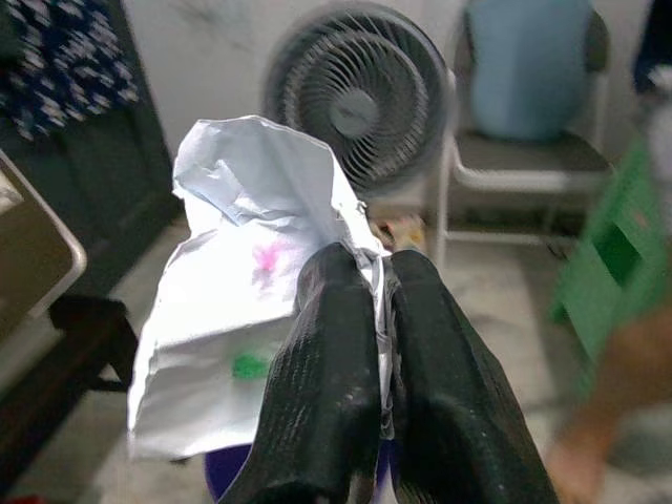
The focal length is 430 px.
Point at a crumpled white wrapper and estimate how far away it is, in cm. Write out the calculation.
Position in the image: (253, 285)
Edges: (233, 446), (297, 132)
Size in the image = sqrt((297 - 233)**2 + (446 - 132)**2) = 320 px
True size ~ 8.1 cm
Distance = focal length * true size / size in the image = 430 * 8.1 / 320 = 10.9 cm
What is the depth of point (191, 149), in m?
0.13
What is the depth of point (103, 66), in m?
1.16
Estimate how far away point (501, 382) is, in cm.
6.4
